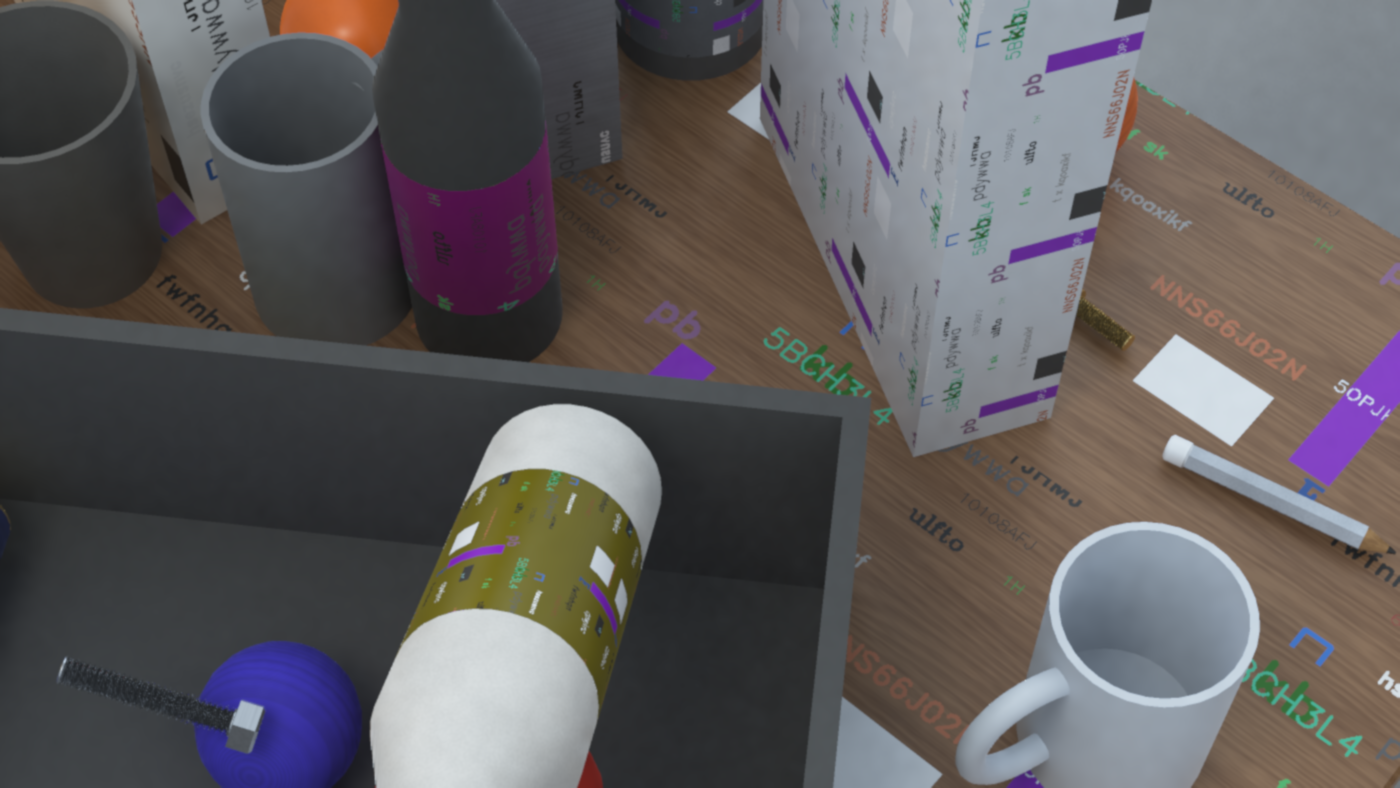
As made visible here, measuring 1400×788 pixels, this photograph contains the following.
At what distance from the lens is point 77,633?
2.624ft

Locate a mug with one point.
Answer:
(313,211)

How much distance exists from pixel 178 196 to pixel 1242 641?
47.6 centimetres

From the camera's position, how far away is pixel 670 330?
879 millimetres

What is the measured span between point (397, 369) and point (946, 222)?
0.189 metres

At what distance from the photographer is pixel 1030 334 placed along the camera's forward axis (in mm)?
798

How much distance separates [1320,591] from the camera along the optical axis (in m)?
0.812

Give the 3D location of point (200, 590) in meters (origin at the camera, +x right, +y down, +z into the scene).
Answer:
(-0.186, 0.073, 0.810)

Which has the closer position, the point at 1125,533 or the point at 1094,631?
the point at 1125,533

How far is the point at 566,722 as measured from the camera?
58.7cm

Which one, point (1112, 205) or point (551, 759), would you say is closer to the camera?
point (551, 759)

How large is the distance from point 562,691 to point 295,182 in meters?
0.273

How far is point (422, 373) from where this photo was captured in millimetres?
722

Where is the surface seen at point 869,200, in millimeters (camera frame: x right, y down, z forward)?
(63, -72, 808)

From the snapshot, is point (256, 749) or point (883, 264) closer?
point (256, 749)

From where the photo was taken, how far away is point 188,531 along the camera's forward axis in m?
0.824

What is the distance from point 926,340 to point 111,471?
0.997ft

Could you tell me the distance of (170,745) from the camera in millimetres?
775
